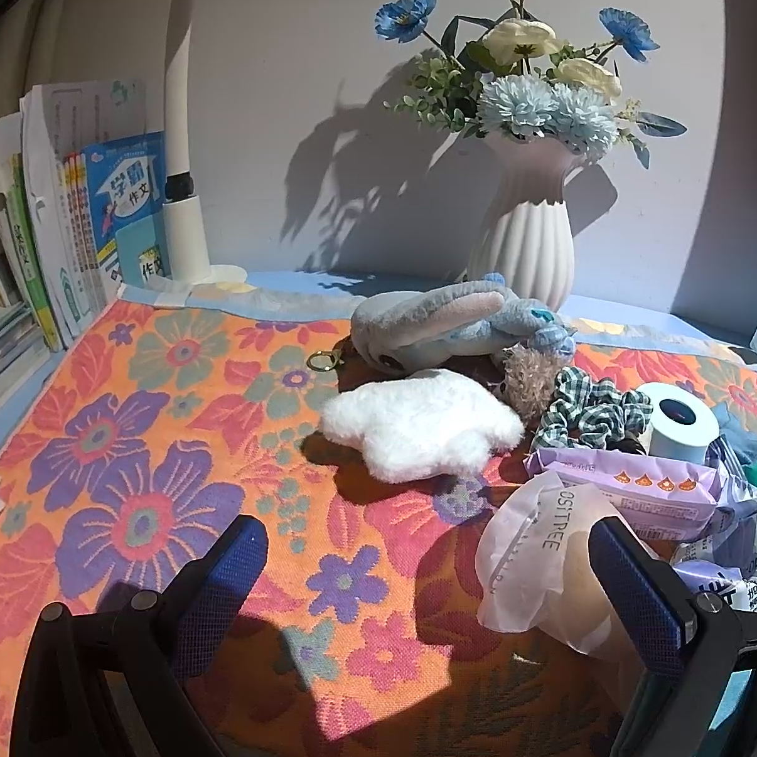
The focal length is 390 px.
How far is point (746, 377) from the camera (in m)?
0.29
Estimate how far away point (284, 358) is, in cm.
26.5
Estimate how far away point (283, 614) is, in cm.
12.8
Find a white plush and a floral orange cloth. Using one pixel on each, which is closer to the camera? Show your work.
White plush: at (430, 422), depth ≈ 16.8 cm
Floral orange cloth: at (358, 678), depth ≈ 11.2 cm
Depths: 11.2 < 16.8
Closer to the camera: floral orange cloth
